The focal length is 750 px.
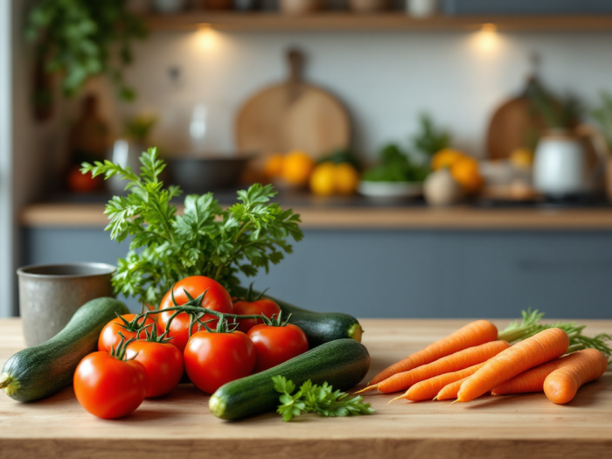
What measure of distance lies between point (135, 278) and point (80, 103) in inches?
90.2

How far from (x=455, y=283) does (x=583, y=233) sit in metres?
0.45

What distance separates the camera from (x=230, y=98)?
3.23 meters

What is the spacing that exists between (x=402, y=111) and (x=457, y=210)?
2.55ft

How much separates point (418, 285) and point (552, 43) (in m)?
1.31

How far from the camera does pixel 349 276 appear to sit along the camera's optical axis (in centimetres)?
256

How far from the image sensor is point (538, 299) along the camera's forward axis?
8.26ft

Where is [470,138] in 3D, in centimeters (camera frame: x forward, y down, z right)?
(320, -39, 70)

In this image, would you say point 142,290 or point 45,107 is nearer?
point 142,290

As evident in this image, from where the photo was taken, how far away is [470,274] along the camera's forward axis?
2.52m

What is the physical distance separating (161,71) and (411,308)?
1.51 metres

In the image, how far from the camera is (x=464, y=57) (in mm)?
3172

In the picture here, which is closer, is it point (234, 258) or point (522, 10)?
point (234, 258)

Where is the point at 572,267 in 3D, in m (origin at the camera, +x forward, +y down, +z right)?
(2.50, 0.13, 0.89)

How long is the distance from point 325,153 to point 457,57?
0.69m

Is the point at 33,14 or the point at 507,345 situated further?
the point at 33,14

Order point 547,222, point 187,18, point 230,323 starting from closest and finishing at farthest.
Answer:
point 230,323
point 547,222
point 187,18

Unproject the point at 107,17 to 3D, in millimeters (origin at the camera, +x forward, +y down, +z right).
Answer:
(2730, -764, -715)

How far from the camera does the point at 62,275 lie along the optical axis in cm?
113

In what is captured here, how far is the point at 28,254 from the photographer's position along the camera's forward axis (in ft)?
8.55

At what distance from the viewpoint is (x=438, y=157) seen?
301 centimetres

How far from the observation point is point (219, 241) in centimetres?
106

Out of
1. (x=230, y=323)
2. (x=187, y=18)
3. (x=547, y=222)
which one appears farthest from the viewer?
(x=187, y=18)
